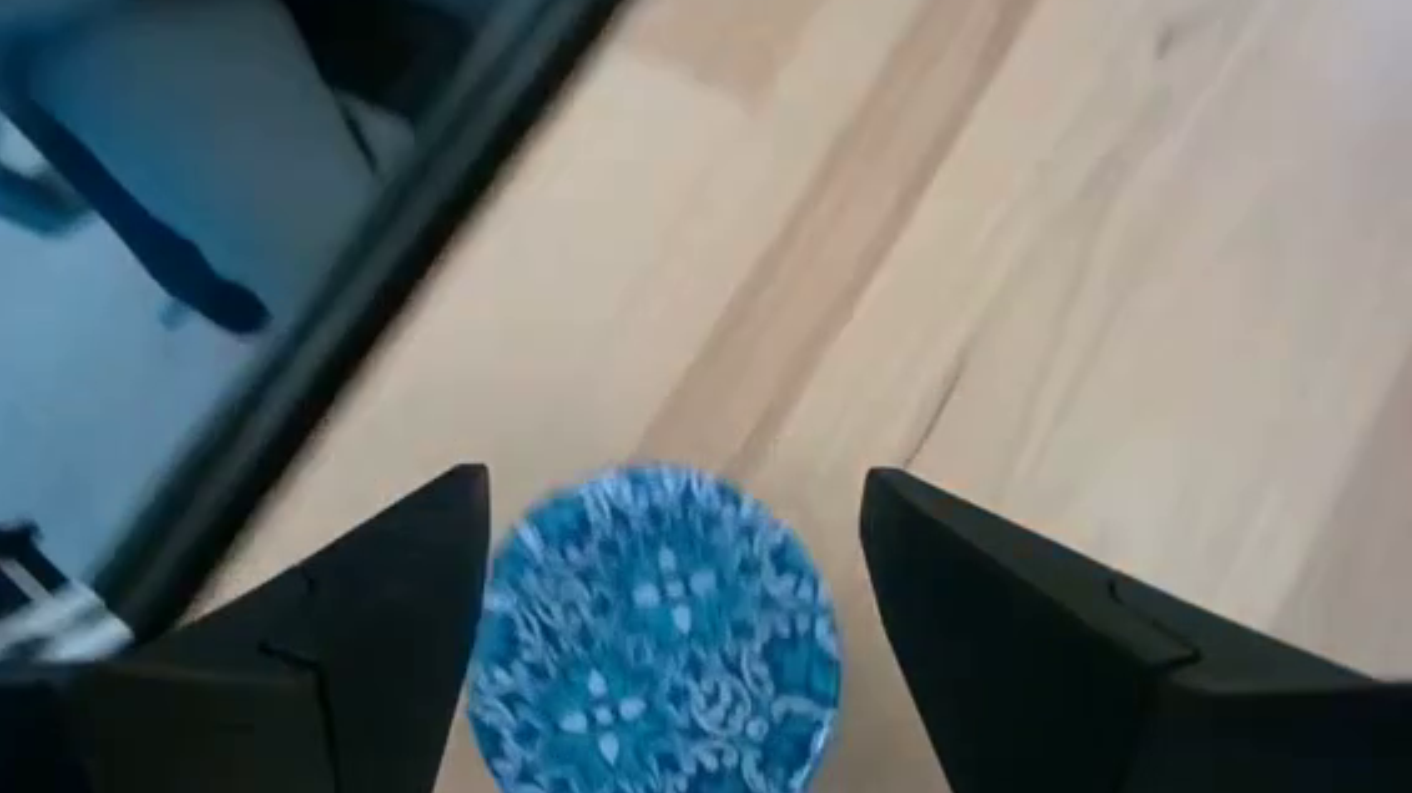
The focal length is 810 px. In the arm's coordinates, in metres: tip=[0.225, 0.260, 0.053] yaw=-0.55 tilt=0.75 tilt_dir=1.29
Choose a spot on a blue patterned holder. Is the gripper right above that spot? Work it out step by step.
Blue patterned holder: at (654, 669)
Where the gripper would land: (709, 528)
Offset right in the image ≈ -0.009 m
Offset up in the image ≈ -0.022 m
Image right, in the arm's axes = (cos(yaw), sin(yaw)) = (cos(-0.55), sin(-0.55)) = (0.853, -0.523)
Image up, in the arm's axes = (-sin(yaw), cos(yaw)) = (0.523, 0.853)
Move = offset right × image right + offset up × image up = -0.009 × (0.853, -0.523) + (-0.022) × (0.523, 0.853) = (-0.019, -0.014) m
Target = tip + move = (0.225, 0.260) + (-0.019, -0.014) = (0.206, 0.246) m
Distance to move = √((-0.019)² + (-0.014)²) = 0.024 m
Lined up (within 0.02 m)? 0.024 ≥ 0.02, so no
